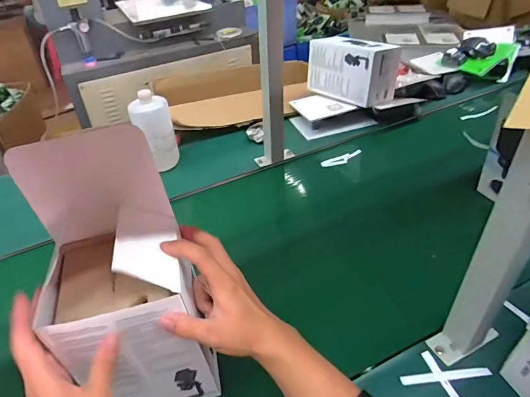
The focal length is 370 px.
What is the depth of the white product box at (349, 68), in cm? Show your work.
Edge pixels: (307, 72), (397, 72)
Real span: about 25.7 cm
Span in the image = 397 - 307 = 90 px
Depth = focal length * real span / span in the image = 370 * 25.7 / 90 = 105.7 cm
